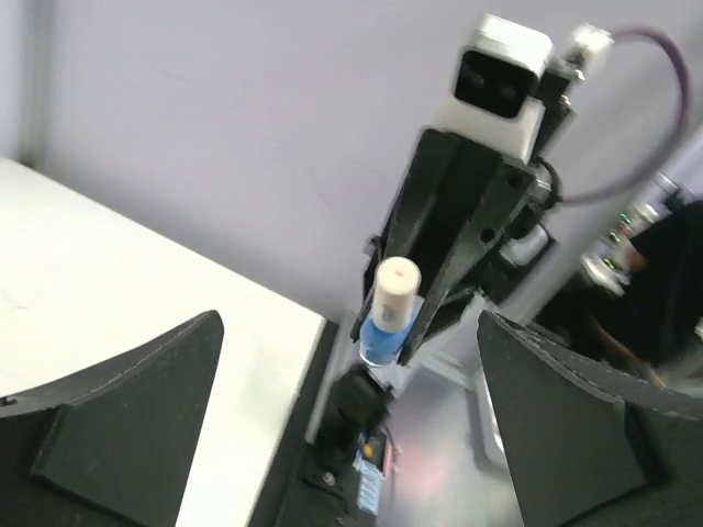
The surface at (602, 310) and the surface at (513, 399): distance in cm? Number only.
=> 198.6
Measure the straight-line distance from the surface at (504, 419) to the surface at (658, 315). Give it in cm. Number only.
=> 186.0
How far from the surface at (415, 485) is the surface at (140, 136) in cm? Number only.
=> 79.4
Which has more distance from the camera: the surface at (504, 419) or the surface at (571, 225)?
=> surface at (571, 225)
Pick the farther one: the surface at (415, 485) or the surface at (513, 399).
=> surface at (415, 485)
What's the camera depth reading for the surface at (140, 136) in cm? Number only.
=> 81.8
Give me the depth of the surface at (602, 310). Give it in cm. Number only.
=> 181.8
